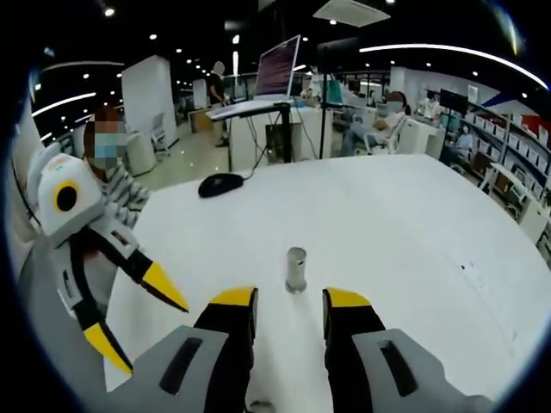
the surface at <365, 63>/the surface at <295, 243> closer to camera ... The surface at <295, 243>.
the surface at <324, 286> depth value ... 21.1 centimeters.
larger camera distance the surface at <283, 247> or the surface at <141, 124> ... The surface at <141, 124>.
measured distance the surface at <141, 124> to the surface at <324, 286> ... 365.7 centimeters.
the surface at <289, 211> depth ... 33.9 centimeters.
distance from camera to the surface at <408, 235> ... 27.4 centimeters.
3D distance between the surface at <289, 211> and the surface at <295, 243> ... 8.3 centimeters.
